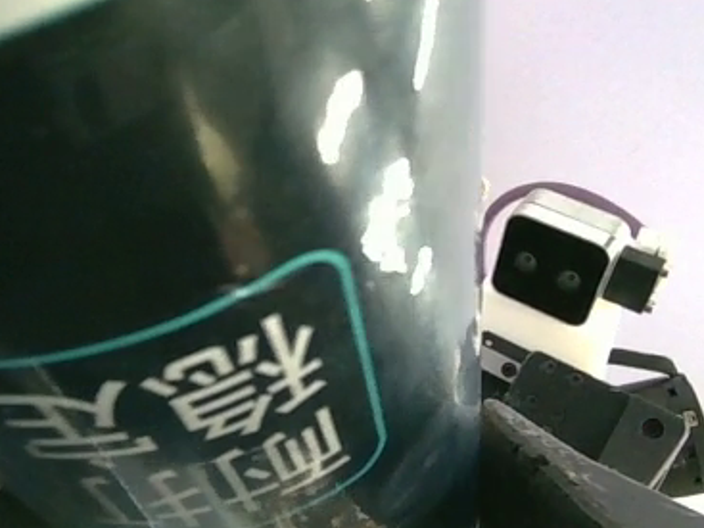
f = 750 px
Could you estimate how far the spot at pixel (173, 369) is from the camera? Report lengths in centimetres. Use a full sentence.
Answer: The spot at pixel (173, 369) lies at roughly 6.1 cm from the camera.
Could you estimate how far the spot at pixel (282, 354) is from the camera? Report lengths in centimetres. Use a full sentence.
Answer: The depth at the spot at pixel (282, 354) is 6.5 cm.
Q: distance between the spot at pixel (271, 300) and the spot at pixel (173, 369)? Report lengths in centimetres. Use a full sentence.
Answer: Between the spot at pixel (271, 300) and the spot at pixel (173, 369), the distance is 1.0 cm.
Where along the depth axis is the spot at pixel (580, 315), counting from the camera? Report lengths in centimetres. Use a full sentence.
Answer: The spot at pixel (580, 315) has a depth from the camera of 30.0 cm.
